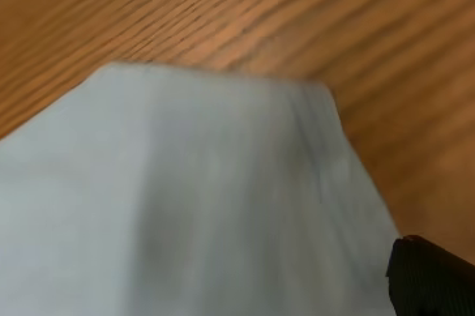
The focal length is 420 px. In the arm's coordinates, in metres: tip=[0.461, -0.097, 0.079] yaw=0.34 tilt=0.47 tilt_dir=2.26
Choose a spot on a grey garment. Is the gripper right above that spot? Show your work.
Grey garment: pixel (175, 206)
Going straight down, the gripper lands at: (226, 188)
Gap right in the image ≈ -0.022 m
Gap up in the image ≈ -0.008 m
Image right, in the arm's axes = (cos(yaw), sin(yaw)) = (cos(0.34), sin(0.34)) = (0.943, 0.333)
Image up, in the arm's axes = (-sin(yaw), cos(yaw)) = (-0.333, 0.943)
Move = gap right * image right + gap up * image up = -0.022 * (0.943, 0.333) + (-0.008) * (-0.333, 0.943) = (-0.018, -0.015) m
Target = tip + move = (0.461, -0.097) + (-0.018, -0.015) = (0.443, -0.112) m
Distance to move = sqrt((-0.018)^2 + (-0.015)^2) = 0.023 m
Lined up (within 0.02 m)? 0.023 >= 0.02, so no
